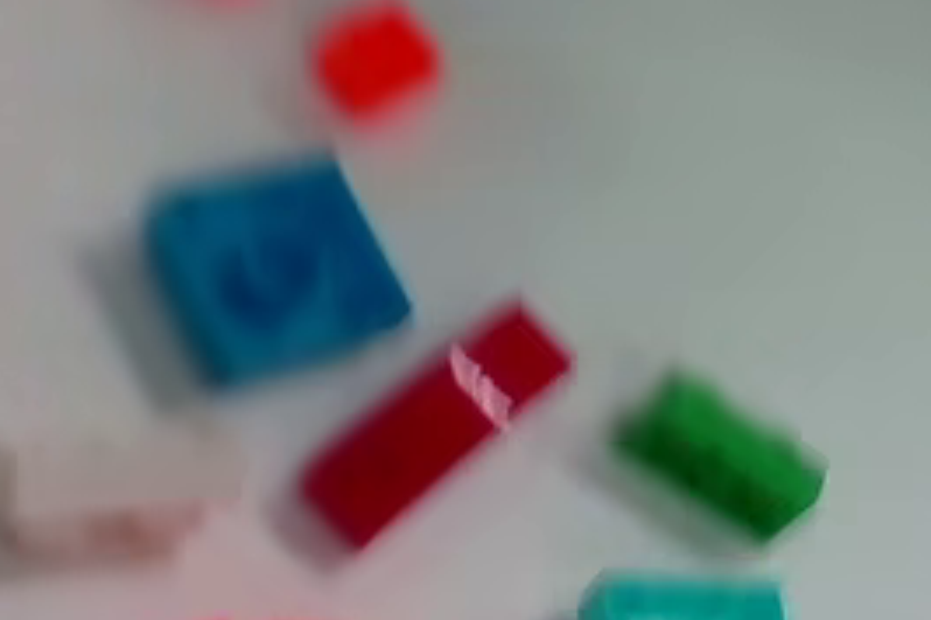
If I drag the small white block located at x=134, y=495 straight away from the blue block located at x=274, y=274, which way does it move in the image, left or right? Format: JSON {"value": "left"}
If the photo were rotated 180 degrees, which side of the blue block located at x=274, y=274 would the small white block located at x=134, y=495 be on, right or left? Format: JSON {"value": "right"}
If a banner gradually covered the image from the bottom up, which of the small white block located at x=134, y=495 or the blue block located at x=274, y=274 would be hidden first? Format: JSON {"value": "the small white block"}
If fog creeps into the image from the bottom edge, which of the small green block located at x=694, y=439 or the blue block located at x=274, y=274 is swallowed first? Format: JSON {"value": "the small green block"}
